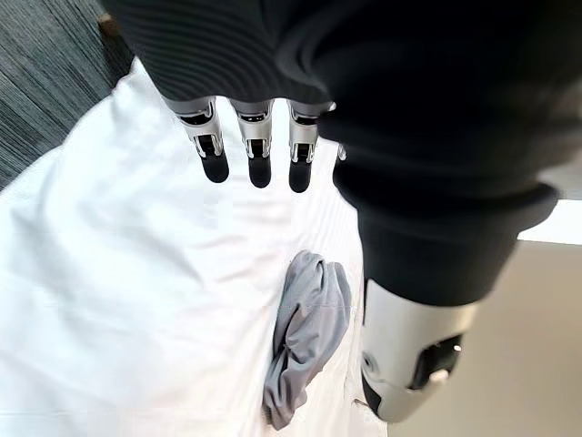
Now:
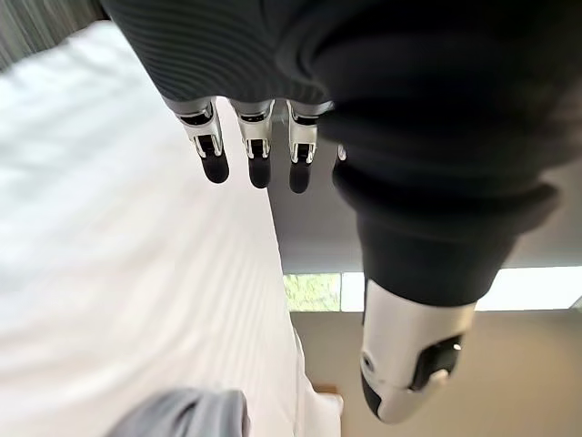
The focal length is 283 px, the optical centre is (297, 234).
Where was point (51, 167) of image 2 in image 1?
hidden
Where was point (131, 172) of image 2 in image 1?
hidden
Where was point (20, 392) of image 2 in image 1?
[264, 294]
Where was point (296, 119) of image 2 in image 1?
on the gripper
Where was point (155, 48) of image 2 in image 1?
on the gripper
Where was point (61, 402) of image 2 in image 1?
[274, 300]
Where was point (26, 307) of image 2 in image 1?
[265, 253]
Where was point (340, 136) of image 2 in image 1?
on the gripper
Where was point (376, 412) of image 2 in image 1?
on the gripper
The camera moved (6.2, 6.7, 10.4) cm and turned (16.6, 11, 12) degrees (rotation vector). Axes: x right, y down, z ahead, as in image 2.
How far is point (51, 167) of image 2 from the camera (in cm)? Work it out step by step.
Same point in image 1: hidden, so can't triangulate
Depth by eye ≈ 20.6 cm
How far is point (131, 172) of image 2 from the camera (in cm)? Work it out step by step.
Same point in image 1: hidden, so can't triangulate
Depth by eye ≈ 23.0 cm
